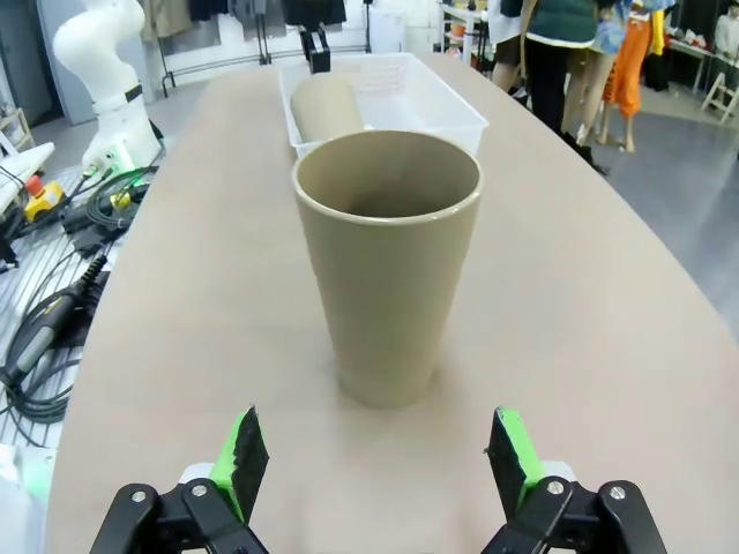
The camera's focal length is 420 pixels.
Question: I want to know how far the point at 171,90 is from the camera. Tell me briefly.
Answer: The distance from the camera to the point at 171,90 is 345.6 cm.

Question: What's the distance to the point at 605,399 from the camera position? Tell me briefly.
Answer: The point at 605,399 appears at a camera distance of 26.7 cm.

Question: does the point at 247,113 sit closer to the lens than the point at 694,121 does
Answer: yes

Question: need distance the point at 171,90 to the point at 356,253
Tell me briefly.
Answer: A string stretched from the point at 171,90 to the point at 356,253 would measure 428.5 cm.

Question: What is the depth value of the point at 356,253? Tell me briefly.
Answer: The point at 356,253 is at a depth of 16.8 cm.

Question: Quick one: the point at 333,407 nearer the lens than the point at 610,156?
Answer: yes

